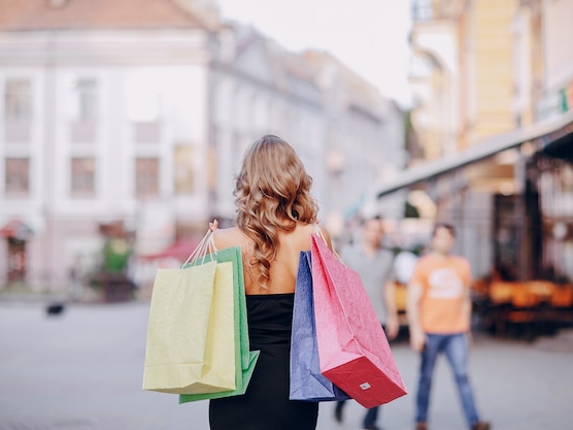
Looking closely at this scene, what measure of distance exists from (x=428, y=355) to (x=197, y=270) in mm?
4819

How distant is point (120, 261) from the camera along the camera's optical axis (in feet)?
107

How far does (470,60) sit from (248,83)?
23283 millimetres

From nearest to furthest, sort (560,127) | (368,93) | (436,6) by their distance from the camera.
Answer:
(560,127) < (436,6) < (368,93)

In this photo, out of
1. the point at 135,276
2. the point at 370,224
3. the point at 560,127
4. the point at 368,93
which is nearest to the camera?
the point at 370,224

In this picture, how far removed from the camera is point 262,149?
343 centimetres

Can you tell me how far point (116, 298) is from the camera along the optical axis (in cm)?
3221

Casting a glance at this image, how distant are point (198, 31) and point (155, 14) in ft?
7.87

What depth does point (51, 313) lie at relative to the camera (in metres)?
24.9

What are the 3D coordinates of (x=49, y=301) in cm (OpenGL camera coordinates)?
(-779, -285, -3251)

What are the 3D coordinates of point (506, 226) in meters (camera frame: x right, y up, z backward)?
(5.03, -0.26, -22.56)

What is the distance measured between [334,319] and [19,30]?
41.6 metres

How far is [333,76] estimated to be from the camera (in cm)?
6213

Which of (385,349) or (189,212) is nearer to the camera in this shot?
(385,349)

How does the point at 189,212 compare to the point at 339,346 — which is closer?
the point at 339,346

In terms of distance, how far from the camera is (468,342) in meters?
8.11

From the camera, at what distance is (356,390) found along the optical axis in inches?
126

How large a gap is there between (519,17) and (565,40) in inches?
192

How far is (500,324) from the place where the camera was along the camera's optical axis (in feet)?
55.5

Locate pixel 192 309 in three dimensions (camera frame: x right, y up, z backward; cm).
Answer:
(-31, -31, -325)

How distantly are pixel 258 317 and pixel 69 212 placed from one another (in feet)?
127

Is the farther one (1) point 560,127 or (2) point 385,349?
(1) point 560,127

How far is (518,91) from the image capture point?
21495mm
